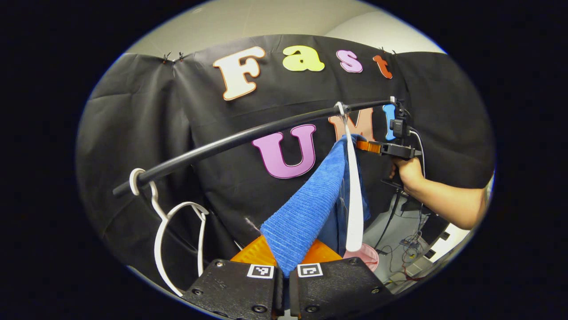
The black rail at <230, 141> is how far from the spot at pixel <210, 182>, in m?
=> 0.556
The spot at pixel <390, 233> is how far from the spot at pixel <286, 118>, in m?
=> 1.635
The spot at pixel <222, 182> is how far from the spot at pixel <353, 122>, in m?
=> 0.781
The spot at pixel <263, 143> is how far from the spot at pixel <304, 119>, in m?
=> 0.473
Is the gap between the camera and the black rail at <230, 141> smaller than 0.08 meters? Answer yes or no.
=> No
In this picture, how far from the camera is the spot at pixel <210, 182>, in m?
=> 0.613
